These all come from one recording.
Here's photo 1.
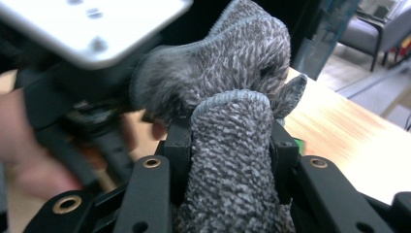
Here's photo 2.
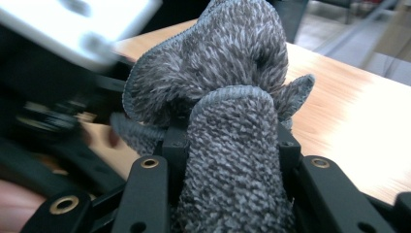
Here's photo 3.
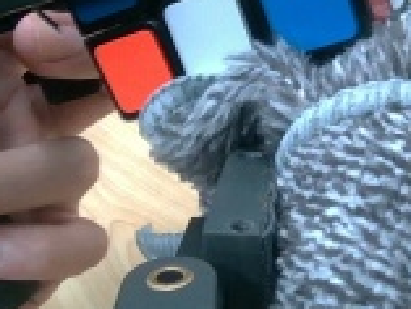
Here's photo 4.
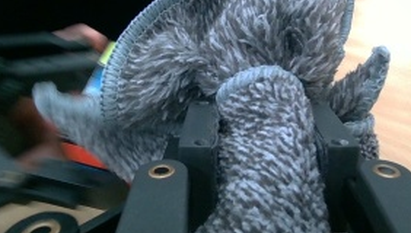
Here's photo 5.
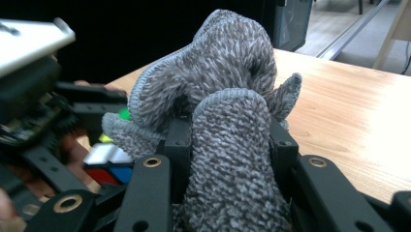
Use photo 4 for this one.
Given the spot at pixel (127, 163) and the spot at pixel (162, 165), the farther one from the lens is the spot at pixel (127, 163).
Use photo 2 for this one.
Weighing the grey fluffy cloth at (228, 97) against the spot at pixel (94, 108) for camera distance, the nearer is the grey fluffy cloth at (228, 97).
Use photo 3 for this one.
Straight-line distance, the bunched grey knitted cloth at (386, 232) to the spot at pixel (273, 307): 1.8 centimeters.
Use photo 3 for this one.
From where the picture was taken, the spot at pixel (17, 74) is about 19.3 centimeters away.
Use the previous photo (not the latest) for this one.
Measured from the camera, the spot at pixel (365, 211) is 6.7 centimeters away.
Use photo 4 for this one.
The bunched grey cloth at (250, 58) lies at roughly 11.1 centimeters from the camera.
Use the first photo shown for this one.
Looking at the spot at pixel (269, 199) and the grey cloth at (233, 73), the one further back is the grey cloth at (233, 73).
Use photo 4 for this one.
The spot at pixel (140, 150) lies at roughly 12.5 centimeters from the camera.
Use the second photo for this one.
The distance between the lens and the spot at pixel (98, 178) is 9.5 centimeters.
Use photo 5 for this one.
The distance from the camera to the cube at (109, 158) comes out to 9.9 centimeters.
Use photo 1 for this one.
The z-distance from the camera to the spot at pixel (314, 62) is 174.3 centimeters.
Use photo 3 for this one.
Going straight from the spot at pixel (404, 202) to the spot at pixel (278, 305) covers 2.1 centimeters.
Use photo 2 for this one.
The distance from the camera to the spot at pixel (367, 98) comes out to 34.9 centimeters.
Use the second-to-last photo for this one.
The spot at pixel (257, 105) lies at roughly 9.2 centimeters from the camera.
